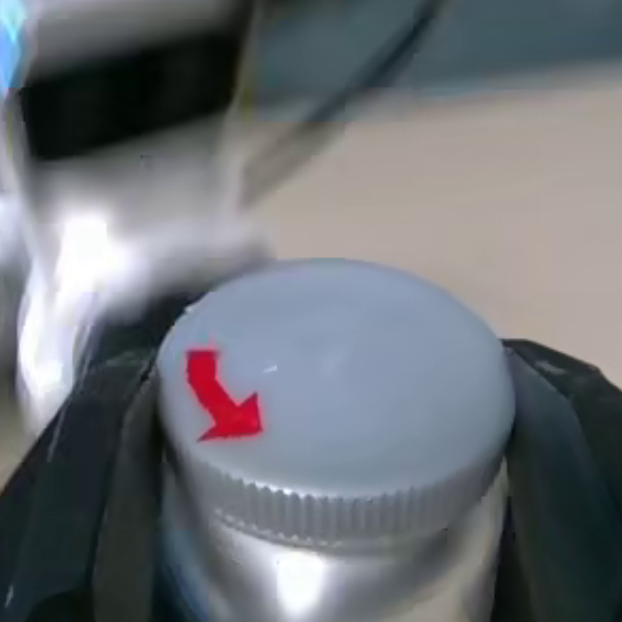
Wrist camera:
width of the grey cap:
4.6 centimetres
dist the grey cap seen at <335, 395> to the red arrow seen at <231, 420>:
1.4 centimetres
